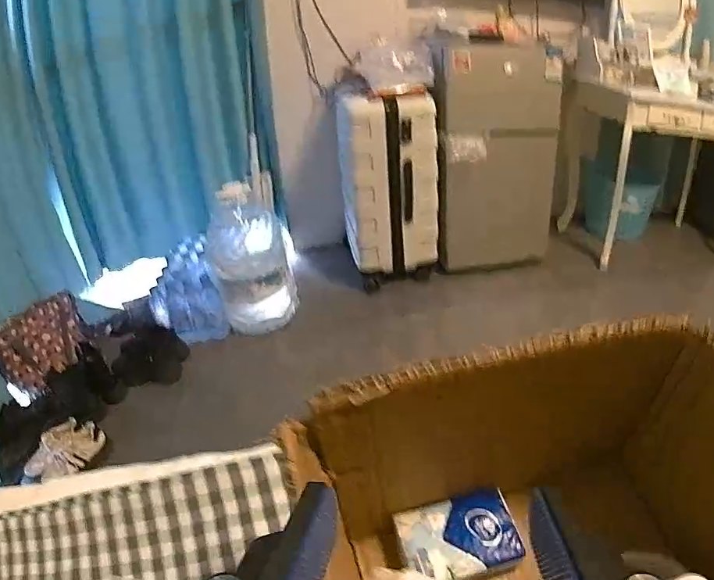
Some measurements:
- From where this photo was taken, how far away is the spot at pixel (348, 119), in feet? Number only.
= 4.5
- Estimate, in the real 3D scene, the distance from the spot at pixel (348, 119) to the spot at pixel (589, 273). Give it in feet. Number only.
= 3.4
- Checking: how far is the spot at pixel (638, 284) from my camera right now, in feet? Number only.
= 5.2
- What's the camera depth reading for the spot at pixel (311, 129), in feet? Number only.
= 5.7
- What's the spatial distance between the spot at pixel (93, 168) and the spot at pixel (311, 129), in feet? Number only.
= 2.9
